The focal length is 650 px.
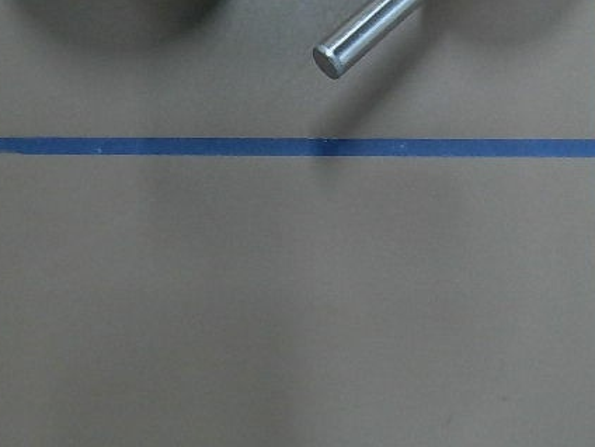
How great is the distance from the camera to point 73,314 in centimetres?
36.1

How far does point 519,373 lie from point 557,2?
209 millimetres

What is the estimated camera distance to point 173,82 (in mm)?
370

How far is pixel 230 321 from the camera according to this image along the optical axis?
35.7 centimetres

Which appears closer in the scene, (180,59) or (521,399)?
(521,399)

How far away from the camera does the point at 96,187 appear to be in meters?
0.366

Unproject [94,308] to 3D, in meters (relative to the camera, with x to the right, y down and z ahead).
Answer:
(-0.112, 0.047, 0.360)

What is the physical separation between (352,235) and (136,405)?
0.151 meters

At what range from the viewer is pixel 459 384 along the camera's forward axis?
35.0 centimetres

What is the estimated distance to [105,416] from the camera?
355mm

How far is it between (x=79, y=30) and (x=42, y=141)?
6.6 centimetres

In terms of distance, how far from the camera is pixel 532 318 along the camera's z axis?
352 millimetres

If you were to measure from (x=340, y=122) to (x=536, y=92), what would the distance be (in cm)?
11.2

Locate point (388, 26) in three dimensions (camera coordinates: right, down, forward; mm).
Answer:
(44, -95, 316)

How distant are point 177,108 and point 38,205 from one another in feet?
0.309

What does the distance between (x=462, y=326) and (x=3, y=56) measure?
298mm

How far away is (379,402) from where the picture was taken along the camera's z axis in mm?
351

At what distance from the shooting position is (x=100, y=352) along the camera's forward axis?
35.8cm

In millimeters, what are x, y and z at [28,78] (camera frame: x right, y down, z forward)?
(-151, -82, 373)
